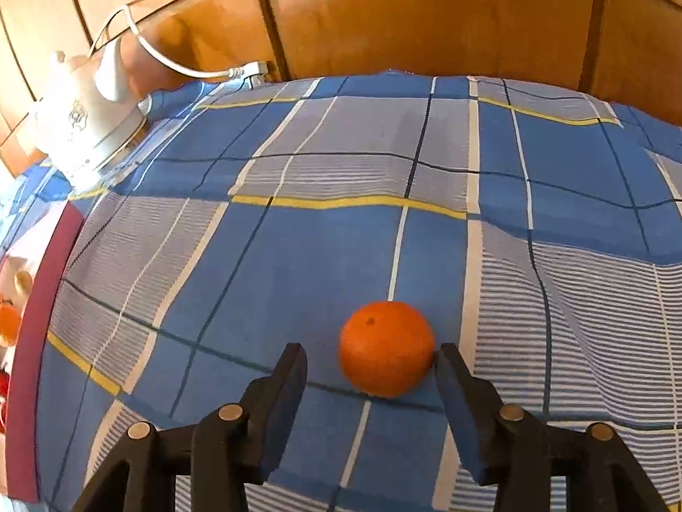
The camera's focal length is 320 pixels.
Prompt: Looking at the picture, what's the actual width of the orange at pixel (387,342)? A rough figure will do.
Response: around 3 centimetres

